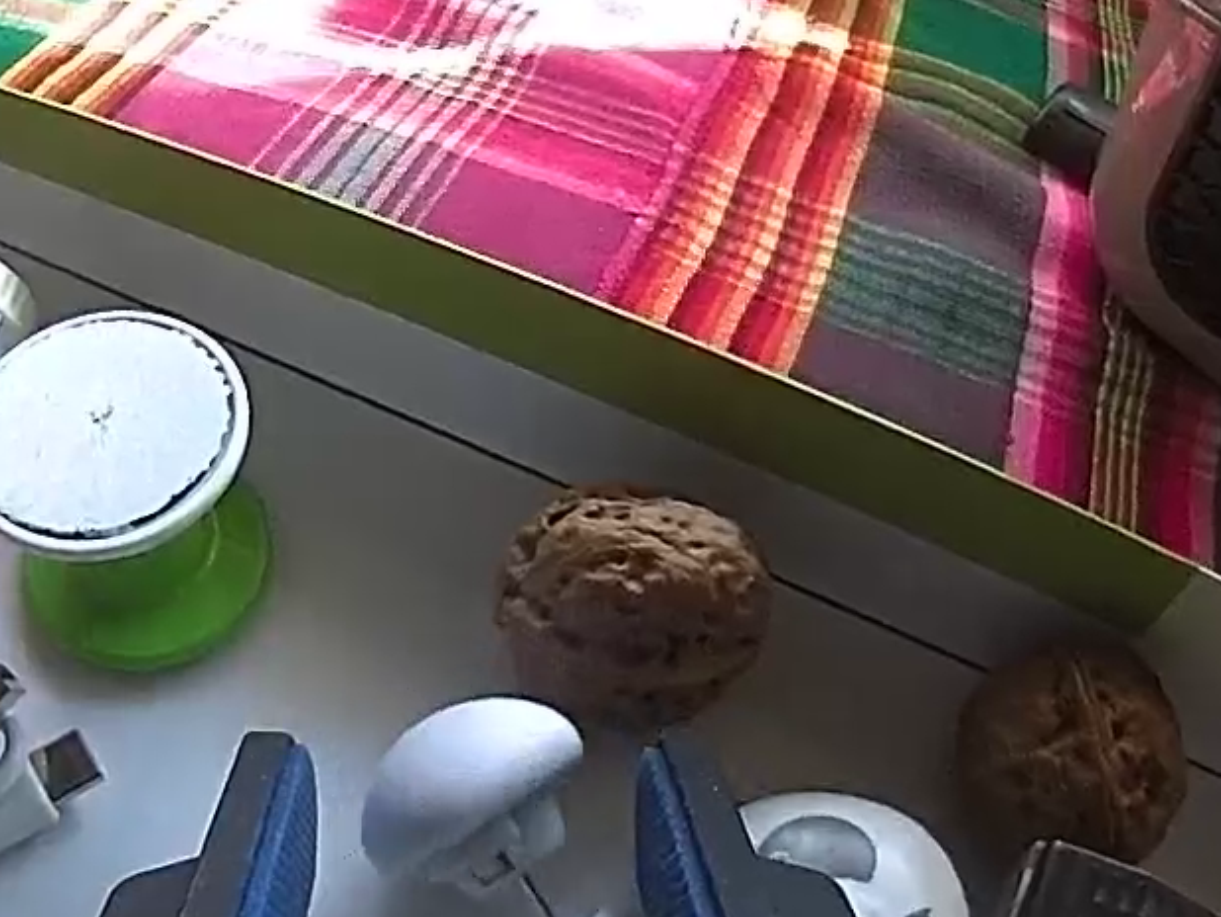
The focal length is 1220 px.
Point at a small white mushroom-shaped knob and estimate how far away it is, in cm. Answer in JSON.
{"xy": [467, 793], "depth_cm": 11.6}
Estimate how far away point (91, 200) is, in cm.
17.0
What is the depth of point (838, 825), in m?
0.12
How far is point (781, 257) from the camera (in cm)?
19.8
